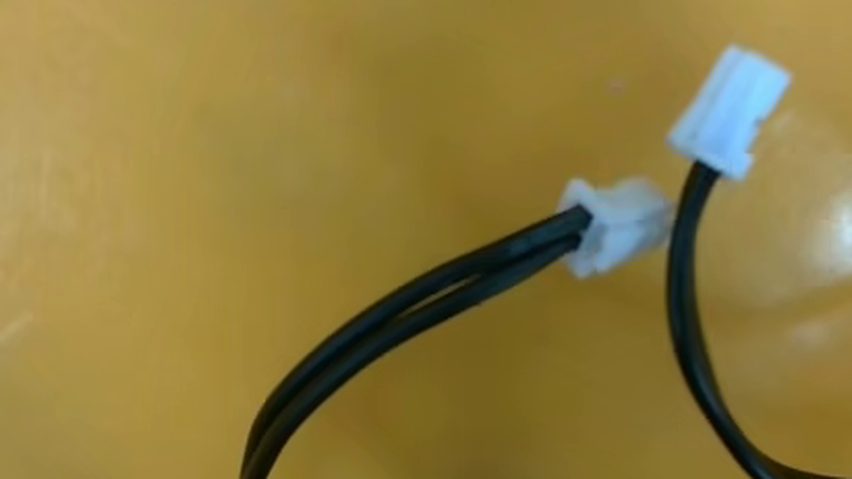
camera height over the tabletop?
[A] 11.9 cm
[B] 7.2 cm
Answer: B
